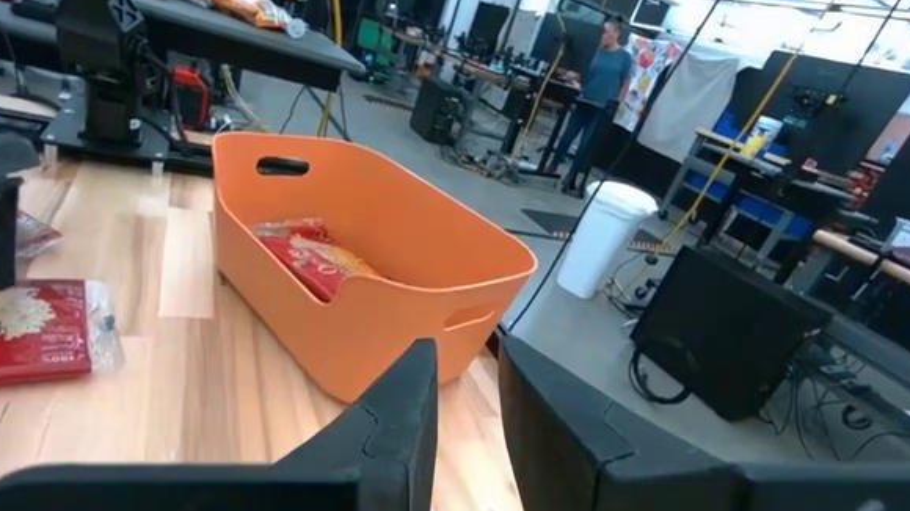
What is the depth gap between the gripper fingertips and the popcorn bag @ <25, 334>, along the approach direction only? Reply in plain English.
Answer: The popcorn bag @ <25, 334>: 19.8 cm.
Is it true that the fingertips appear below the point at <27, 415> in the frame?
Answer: No.
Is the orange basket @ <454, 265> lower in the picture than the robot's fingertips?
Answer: No.
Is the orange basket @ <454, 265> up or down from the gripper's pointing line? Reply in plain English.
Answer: You'd move down.
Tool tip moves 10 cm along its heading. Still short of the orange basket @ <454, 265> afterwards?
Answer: Yes
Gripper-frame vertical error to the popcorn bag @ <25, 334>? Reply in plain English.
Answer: It's 10.1 cm down in the gripper's frame.
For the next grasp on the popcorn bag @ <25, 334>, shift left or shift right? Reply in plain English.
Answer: Left, no doubt.
